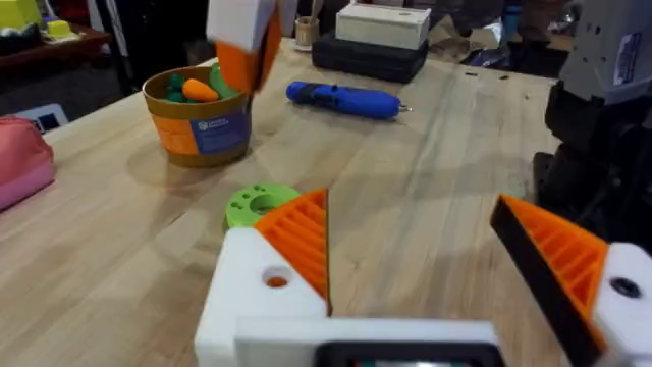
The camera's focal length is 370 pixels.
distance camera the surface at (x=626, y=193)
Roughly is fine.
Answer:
About 37 cm.
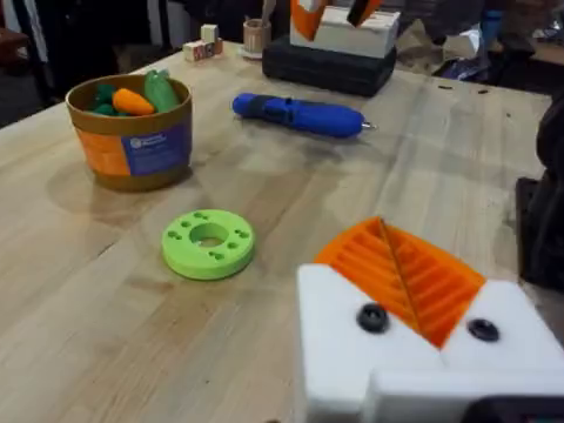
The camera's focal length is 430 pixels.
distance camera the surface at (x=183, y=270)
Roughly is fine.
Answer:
About 39 cm.
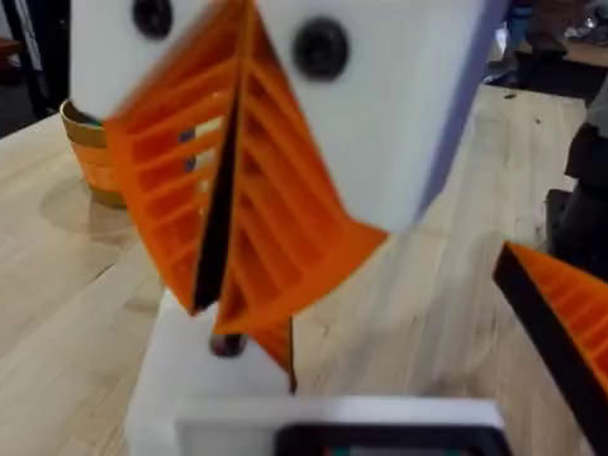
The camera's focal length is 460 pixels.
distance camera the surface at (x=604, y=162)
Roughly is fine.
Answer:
About 41 cm.
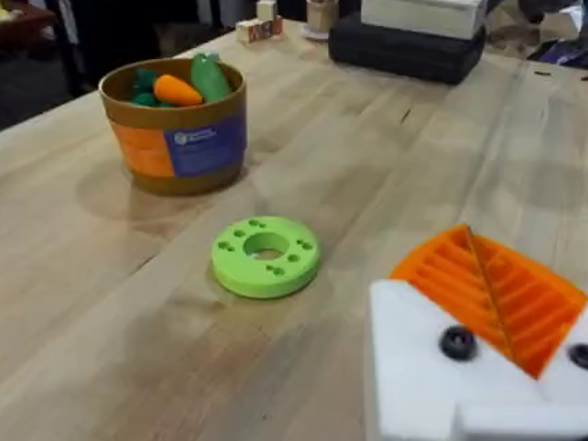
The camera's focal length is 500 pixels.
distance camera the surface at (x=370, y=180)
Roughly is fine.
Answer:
About 54 cm.
